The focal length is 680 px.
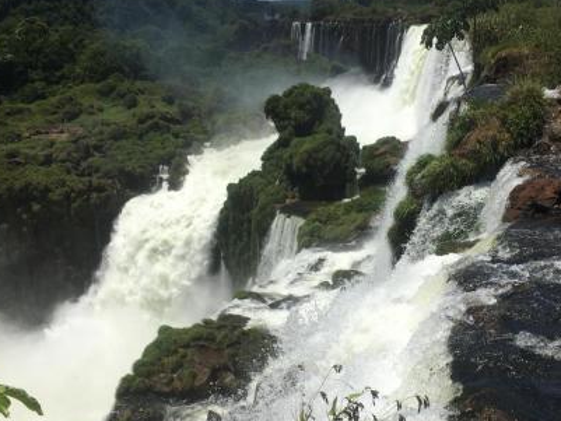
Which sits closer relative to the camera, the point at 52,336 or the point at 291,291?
the point at 291,291

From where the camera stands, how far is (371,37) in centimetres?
4603

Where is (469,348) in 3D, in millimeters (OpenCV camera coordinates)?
(2775, 2035, 9950)

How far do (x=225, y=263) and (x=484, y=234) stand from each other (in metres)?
15.4

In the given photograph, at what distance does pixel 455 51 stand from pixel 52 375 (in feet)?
76.4

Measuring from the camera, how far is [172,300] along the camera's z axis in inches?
1138

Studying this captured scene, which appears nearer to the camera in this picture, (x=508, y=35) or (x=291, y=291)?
(x=291, y=291)

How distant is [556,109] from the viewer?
62.5 ft

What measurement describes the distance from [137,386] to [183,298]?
46.5ft

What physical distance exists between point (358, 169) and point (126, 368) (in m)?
12.2

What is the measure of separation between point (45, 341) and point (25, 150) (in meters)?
12.8

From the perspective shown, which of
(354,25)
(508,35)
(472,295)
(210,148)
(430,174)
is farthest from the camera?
(354,25)

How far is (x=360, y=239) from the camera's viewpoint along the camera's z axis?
856 inches

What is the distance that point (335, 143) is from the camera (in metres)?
26.8

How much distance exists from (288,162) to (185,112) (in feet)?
68.8

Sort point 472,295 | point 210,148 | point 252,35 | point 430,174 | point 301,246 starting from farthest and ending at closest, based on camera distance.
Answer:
1. point 252,35
2. point 210,148
3. point 301,246
4. point 430,174
5. point 472,295

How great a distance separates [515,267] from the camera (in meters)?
12.2

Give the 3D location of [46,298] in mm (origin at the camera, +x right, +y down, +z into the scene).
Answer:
(-11215, 4230, 32783)

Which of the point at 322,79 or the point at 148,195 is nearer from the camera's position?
the point at 148,195

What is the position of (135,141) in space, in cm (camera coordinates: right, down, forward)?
(-859, -405, 4024)

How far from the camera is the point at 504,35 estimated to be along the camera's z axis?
30.0 m

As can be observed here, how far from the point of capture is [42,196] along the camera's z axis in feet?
108

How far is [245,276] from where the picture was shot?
26.8 metres
